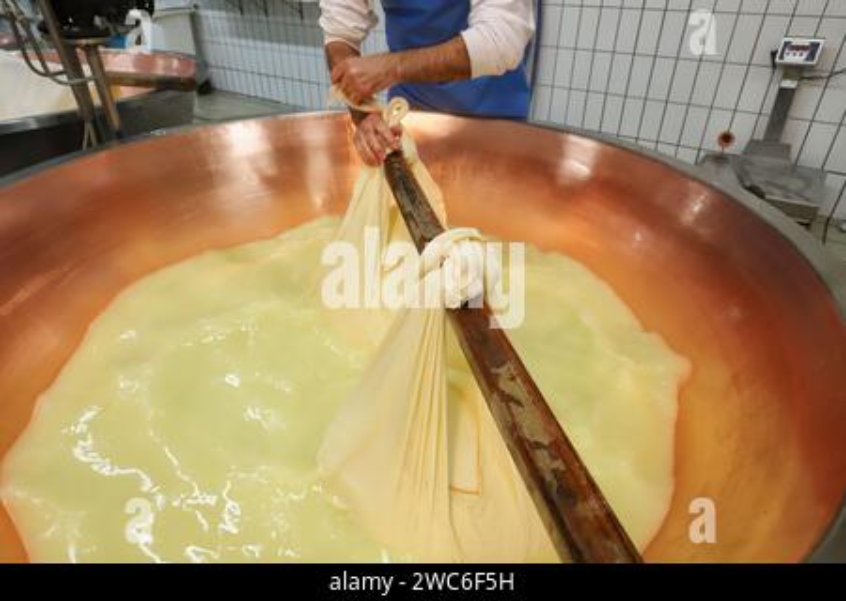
Which one is less deep in the scene, the cloth knot near (457, 267) or the wooden paddle handle near (525, 416)? Return JSON. Answer: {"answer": "wooden paddle handle"}
What's the camera's distance to pixel (354, 483), in cm? Return JSON. Answer: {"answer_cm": 147}
How far into the scene is pixel (418, 447), counting from the camera, in cm? Return JSON. Answer: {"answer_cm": 135}
Is distance camera to pixel (790, 245) smaller than 300 cm? Return JSON. Answer: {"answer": true}
Find the depth of pixel (722, 320). (Unit: cm) Return JSON. Answer: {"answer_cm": 168}
